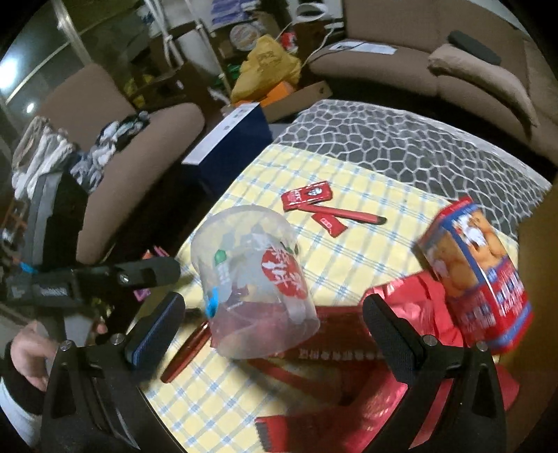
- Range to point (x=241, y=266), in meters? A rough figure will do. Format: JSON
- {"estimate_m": 0.15}
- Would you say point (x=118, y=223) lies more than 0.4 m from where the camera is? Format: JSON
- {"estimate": true}
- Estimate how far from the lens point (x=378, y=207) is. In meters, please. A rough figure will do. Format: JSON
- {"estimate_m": 0.27}
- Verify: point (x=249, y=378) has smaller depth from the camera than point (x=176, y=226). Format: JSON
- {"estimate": true}
